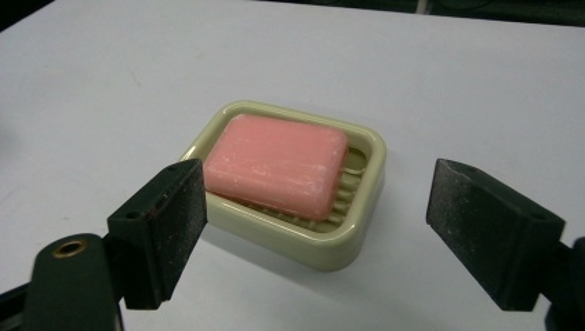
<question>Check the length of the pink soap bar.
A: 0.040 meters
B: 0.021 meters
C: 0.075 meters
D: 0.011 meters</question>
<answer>C: 0.075 meters</answer>
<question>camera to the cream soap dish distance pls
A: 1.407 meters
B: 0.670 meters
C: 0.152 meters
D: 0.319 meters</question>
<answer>C: 0.152 meters</answer>
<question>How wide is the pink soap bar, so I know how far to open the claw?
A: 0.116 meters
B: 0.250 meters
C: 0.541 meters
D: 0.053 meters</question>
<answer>D: 0.053 meters</answer>
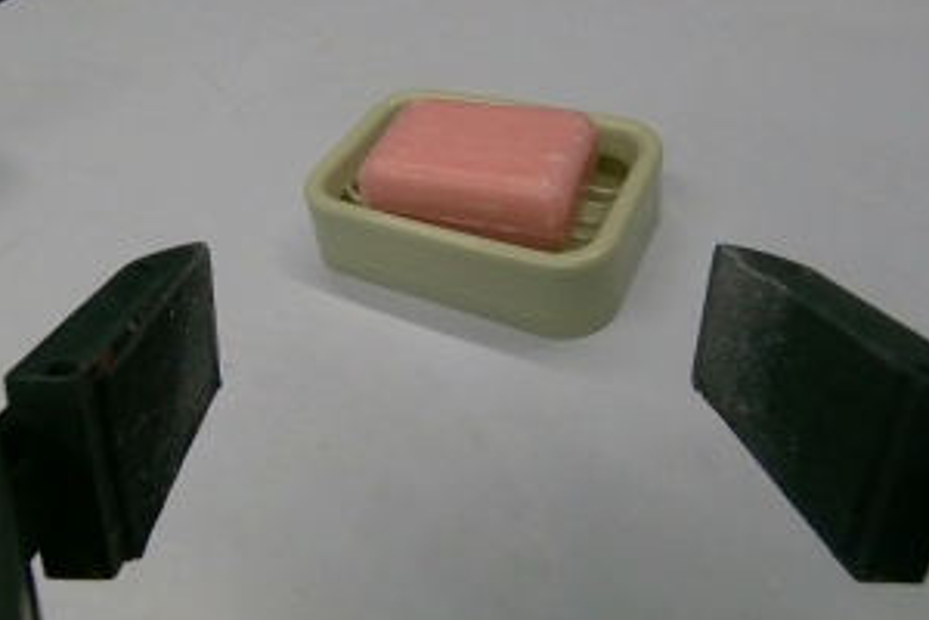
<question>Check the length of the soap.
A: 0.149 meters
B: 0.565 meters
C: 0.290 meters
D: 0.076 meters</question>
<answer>D: 0.076 meters</answer>
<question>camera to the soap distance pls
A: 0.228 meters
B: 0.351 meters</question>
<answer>A: 0.228 meters</answer>
